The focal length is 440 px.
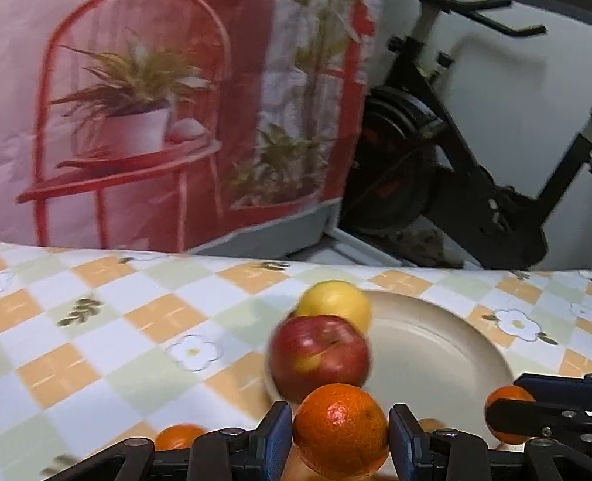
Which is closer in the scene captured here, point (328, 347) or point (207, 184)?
point (328, 347)

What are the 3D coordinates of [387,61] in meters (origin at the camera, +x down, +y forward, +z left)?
(-0.588, 1.319, -0.279)

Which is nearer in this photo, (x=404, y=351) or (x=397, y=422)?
(x=397, y=422)

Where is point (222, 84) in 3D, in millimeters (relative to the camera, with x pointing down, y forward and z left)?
(-344, 910, 163)

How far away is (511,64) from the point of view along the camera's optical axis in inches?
50.08

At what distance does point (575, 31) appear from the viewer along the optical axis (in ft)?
3.564

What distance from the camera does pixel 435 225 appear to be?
138.1cm

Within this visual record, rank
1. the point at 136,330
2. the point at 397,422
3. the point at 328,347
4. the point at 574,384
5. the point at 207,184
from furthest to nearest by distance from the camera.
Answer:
1. the point at 207,184
2. the point at 136,330
3. the point at 328,347
4. the point at 574,384
5. the point at 397,422

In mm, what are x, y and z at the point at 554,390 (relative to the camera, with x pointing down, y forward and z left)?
(84, 214, -152)

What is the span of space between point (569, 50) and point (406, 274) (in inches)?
46.46

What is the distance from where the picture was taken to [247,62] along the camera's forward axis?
930 millimetres

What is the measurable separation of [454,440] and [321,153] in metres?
1.195

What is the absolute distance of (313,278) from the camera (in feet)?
1.515

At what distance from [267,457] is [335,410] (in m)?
0.047

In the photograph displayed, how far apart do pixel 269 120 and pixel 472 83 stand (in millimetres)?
797

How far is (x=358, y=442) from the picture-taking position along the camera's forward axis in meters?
0.137

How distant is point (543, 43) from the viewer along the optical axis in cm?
117.3

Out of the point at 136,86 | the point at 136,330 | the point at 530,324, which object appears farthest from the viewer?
the point at 136,86

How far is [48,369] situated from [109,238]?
1.929ft

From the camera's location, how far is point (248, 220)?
1.156 m

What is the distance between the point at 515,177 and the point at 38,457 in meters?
1.504

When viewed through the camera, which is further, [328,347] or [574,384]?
[328,347]

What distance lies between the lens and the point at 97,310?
1.228 feet
